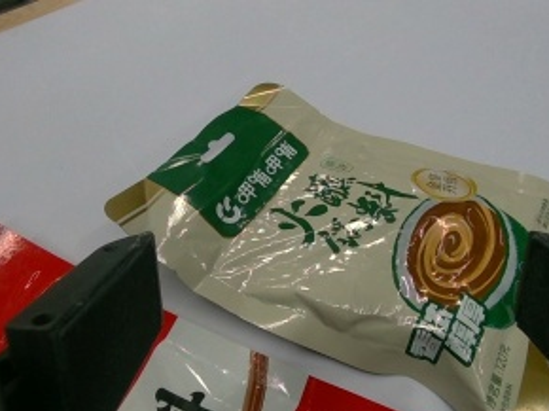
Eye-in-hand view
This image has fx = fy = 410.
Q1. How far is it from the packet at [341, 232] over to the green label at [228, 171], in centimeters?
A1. 6.2 cm

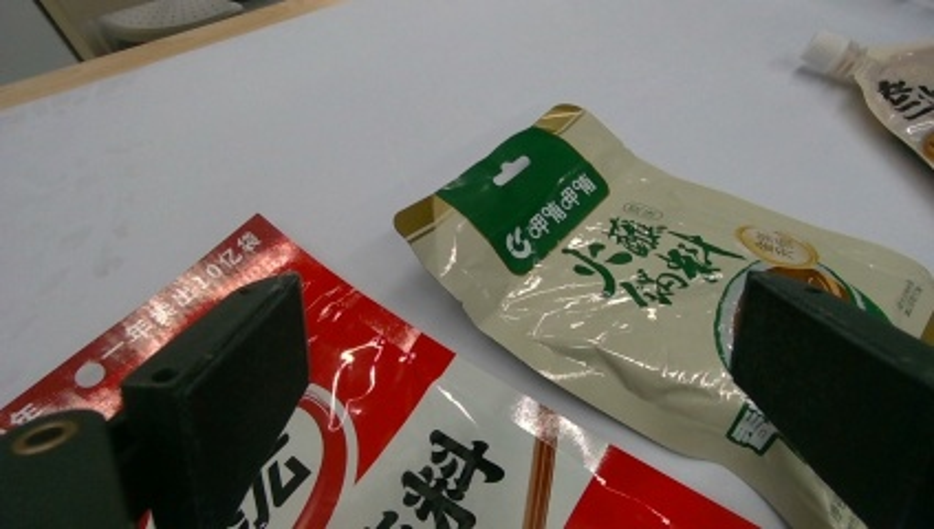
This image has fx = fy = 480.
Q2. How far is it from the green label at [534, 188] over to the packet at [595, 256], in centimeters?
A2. 4.0 cm

